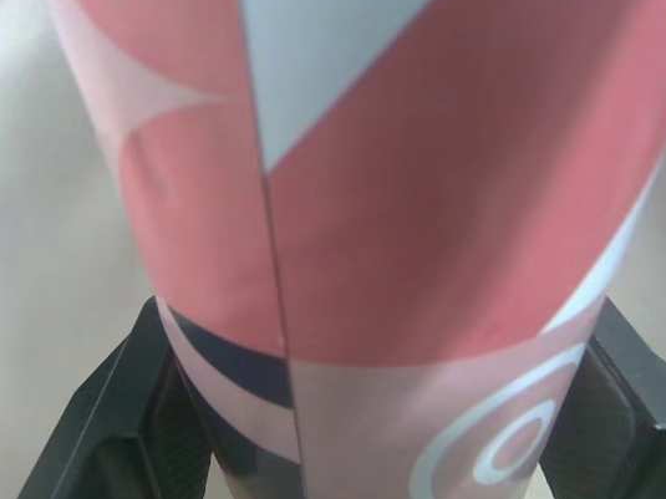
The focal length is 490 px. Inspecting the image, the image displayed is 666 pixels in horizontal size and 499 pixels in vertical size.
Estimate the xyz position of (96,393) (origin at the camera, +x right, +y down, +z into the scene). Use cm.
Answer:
(-3.0, 1.8, 6.1)

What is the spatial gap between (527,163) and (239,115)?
2.6 cm

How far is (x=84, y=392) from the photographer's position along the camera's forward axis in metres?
0.06

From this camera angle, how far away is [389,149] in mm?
42

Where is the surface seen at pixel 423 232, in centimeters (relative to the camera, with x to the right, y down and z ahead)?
(0.8, -0.2, 4.6)

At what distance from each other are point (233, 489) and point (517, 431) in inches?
1.54

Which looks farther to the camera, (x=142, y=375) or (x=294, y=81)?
(x=142, y=375)

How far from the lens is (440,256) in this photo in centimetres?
4.7

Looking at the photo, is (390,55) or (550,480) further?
(550,480)

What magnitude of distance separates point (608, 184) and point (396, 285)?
0.02 m

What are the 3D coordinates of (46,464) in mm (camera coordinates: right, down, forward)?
(-34, 25, 55)

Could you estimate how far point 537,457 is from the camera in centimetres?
6.6

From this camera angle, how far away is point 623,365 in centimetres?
6.1

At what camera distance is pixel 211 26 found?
0.04m

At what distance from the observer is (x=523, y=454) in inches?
2.43

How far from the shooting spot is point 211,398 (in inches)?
2.29

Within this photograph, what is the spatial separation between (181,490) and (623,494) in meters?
0.06

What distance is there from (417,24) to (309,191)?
0.053ft

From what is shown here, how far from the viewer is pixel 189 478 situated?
0.07 meters

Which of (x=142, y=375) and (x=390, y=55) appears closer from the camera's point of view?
(x=390, y=55)
